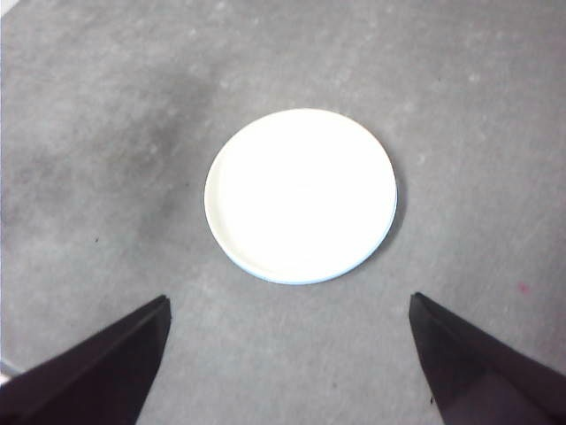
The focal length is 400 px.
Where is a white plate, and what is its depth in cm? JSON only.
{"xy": [302, 189], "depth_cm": 45.2}
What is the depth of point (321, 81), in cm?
53.4
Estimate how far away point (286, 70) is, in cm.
55.4
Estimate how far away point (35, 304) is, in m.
0.439
